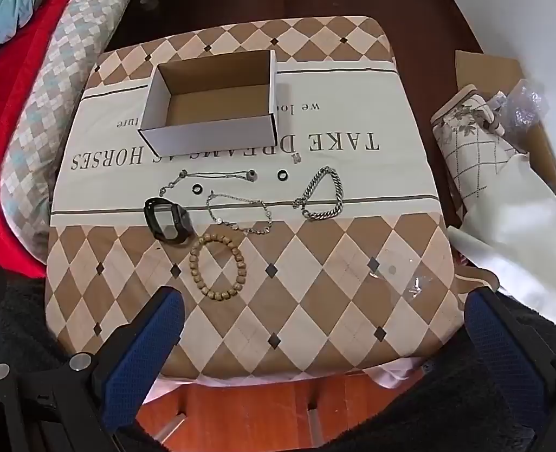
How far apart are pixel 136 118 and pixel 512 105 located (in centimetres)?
91.4

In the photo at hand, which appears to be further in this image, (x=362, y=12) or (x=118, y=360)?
(x=362, y=12)

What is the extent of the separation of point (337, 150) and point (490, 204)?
441 millimetres

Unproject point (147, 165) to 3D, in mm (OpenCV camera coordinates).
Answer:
(-194, -85, 461)

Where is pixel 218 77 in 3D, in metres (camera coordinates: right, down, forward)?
(-0.097, -0.222, 0.470)

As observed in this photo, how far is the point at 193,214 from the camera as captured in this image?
1.411 feet

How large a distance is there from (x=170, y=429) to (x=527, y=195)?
1047 mm

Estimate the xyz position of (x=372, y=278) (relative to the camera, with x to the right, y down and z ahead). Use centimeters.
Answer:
(11.0, 6.3, 38.3)

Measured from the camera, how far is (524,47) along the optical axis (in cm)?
68.8

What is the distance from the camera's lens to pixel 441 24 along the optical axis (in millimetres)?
1106

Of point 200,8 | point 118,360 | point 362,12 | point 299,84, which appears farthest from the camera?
point 200,8

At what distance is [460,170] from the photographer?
0.696 m

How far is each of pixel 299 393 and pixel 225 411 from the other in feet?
0.639

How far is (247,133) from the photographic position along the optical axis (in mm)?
416

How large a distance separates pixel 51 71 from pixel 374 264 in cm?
73.8

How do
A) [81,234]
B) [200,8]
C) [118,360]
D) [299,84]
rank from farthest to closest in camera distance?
[200,8]
[299,84]
[81,234]
[118,360]

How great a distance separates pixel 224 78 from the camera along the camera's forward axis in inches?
18.58

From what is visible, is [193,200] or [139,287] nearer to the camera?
[139,287]

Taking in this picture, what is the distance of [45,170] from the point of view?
0.522 metres

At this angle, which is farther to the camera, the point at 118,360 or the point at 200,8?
the point at 200,8

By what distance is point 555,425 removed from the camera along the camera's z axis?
0.131 ft

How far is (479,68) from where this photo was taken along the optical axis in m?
0.720

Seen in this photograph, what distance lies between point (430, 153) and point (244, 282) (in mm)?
780
